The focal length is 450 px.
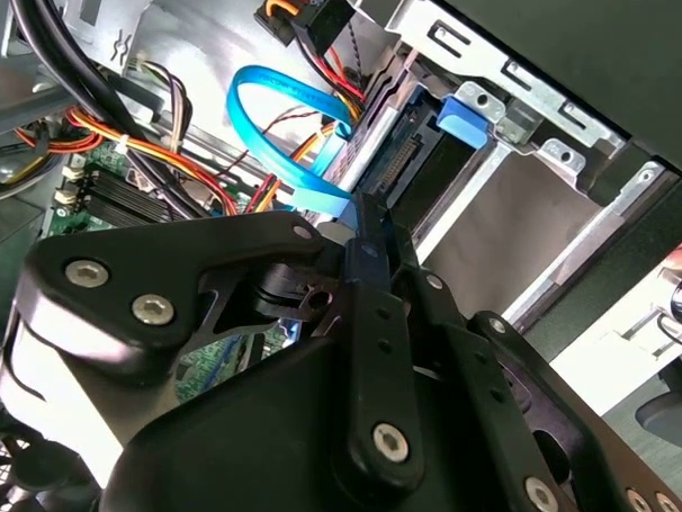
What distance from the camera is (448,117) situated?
0.457ft

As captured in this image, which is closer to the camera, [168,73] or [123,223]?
[168,73]

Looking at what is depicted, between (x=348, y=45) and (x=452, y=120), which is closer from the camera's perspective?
(x=452, y=120)

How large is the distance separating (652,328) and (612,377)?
0.197 feet

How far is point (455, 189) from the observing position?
0.529 ft

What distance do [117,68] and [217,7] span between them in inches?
3.00

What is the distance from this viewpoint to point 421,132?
0.498 feet

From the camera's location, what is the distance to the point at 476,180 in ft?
0.520

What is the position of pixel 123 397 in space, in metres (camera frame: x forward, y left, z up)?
(0.069, 0.034, -0.022)

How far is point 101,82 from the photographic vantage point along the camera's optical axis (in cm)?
19.5

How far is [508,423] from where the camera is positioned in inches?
3.02

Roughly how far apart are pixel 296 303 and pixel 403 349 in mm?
35

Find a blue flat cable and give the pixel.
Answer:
(287, 132)

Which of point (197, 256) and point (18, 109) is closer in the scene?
point (197, 256)

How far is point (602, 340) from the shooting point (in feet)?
1.282

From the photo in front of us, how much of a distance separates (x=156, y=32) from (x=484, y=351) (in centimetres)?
28.0

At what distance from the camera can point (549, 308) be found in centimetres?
16.3

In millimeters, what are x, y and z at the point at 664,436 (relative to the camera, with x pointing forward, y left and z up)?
(617, -453, -252)
